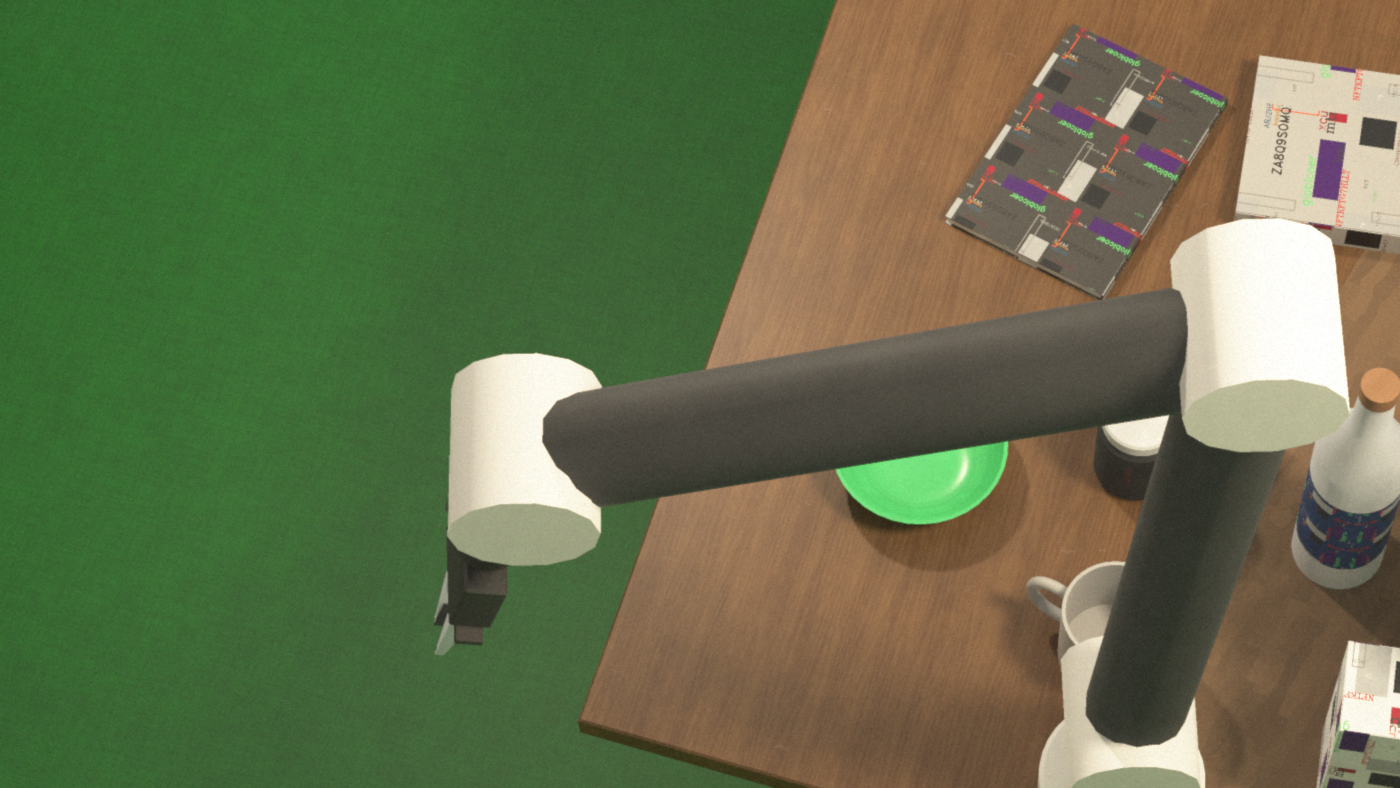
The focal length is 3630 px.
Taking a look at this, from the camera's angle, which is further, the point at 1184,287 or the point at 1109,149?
the point at 1109,149

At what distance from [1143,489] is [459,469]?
82.6cm

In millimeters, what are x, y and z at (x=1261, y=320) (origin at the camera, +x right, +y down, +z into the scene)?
(338, -44, 2185)

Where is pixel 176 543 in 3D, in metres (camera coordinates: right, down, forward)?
(-0.552, 0.158, 3.831)

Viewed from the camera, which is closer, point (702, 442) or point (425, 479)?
point (702, 442)

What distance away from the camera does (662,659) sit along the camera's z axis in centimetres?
301.8

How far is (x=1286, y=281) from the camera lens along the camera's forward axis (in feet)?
7.207

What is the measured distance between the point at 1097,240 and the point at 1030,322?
90.6cm

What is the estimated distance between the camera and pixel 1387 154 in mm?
3164

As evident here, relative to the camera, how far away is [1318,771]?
9.654 ft

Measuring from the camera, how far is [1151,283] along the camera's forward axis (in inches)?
124.18

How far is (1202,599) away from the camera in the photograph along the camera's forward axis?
8.220 ft

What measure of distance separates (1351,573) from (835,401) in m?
0.830

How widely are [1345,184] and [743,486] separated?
588mm

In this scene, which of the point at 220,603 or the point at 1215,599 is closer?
the point at 1215,599

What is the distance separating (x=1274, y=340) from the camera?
7.148 ft

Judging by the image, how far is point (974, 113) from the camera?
3.239m
